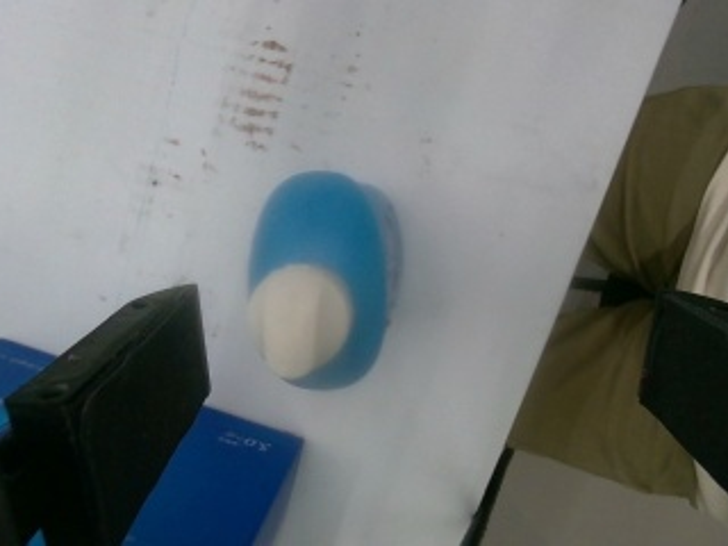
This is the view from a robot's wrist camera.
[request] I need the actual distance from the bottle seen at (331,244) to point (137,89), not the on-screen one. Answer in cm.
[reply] 25.3 cm
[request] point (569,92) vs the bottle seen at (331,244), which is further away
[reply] point (569,92)
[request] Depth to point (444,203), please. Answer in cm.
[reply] 33.2 cm
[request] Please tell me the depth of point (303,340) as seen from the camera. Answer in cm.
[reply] 14.7 cm
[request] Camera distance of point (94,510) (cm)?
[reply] 6.4 cm
